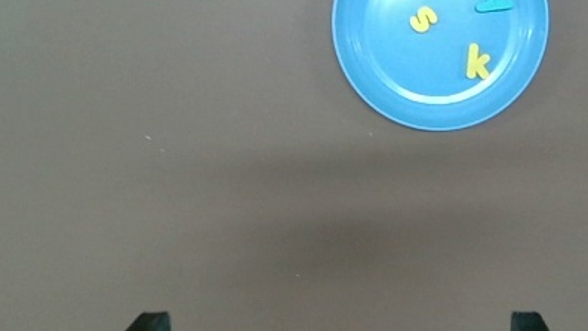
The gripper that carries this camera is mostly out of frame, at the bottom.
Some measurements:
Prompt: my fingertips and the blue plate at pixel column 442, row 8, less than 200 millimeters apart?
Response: No.

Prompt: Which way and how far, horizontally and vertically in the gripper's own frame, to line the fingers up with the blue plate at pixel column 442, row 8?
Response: Right: 68 millimeters, then up: 121 millimeters.

